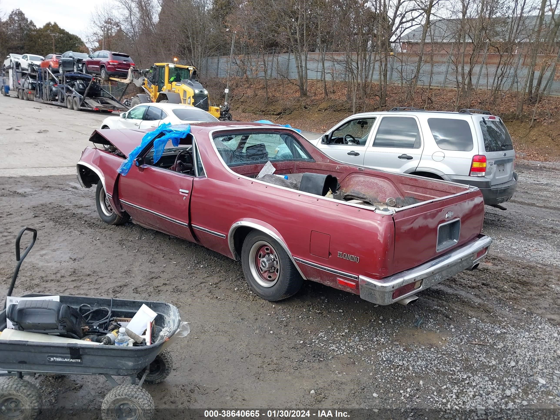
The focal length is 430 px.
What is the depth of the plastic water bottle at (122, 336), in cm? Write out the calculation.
Edges: (123, 327), (123, 346)
Actual size ≈ 12.1 cm
Size in the image = 346 − 327 = 19 px
Depth = focal length × actual size ÷ size in the image = 430 × 12.1 ÷ 19 = 273.8 cm
